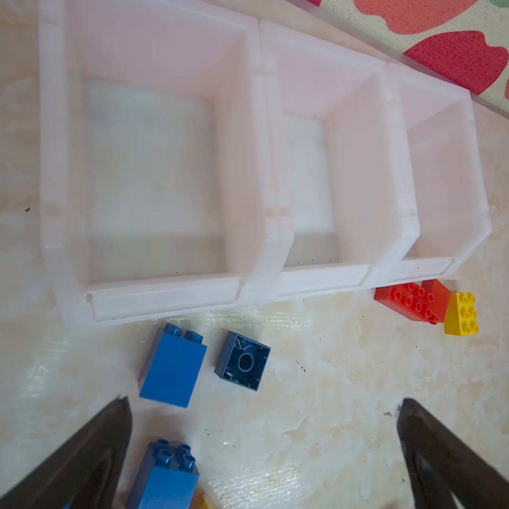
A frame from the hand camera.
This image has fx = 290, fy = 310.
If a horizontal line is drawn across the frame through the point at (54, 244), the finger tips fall below it.
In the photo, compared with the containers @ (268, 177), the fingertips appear lower.
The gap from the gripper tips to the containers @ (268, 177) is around 123 millimetres.
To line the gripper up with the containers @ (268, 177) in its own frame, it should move 2 millimetres to the right and 46 millimetres up.
